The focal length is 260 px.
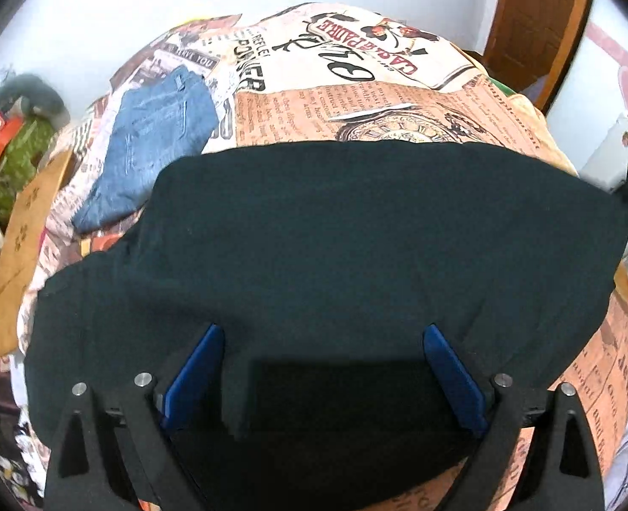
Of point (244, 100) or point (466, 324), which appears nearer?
point (466, 324)

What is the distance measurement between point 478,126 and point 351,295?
290 millimetres

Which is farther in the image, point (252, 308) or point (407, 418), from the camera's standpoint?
point (252, 308)

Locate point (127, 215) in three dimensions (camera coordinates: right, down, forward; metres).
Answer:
(-0.241, -0.050, 0.271)

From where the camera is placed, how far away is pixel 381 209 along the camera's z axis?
0.153 m

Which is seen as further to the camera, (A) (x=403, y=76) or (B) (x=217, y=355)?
(A) (x=403, y=76)

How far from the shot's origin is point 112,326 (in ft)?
0.467

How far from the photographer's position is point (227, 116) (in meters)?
0.245

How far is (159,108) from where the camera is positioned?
0.332 m

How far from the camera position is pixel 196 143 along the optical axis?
0.257 metres

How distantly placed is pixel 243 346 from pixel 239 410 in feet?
0.110

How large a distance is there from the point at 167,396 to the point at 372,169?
0.561 feet

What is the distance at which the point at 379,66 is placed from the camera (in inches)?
11.61

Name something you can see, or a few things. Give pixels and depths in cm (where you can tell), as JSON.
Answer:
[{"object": "wooden board", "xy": [24, 230]}, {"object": "newspaper-print bedspread", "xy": [364, 85], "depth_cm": 27.7}]

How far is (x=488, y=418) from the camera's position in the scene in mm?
53

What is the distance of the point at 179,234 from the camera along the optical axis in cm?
15.5

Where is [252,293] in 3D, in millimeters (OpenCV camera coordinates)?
(-32, 20, 133)

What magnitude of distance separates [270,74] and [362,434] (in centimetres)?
37.0
